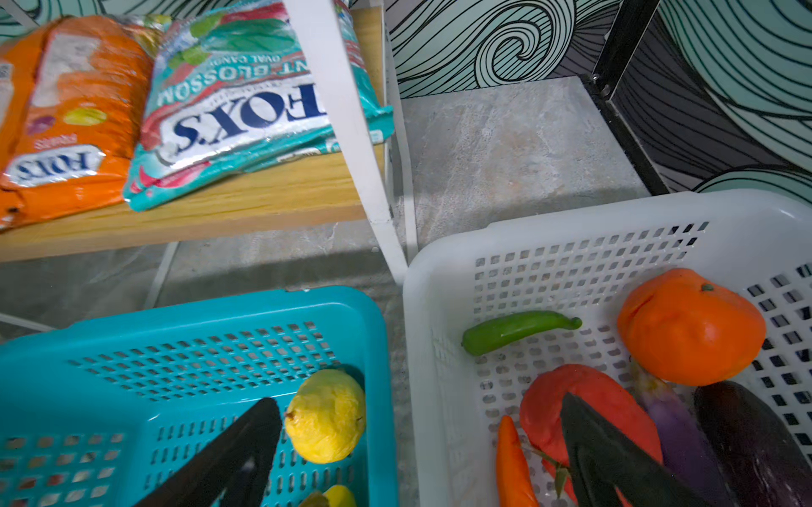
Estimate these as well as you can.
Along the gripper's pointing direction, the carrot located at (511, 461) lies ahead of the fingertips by 0.05 m.
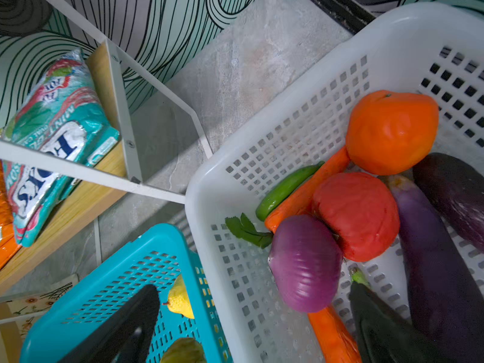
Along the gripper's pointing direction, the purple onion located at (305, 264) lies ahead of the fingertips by 0.05 m.
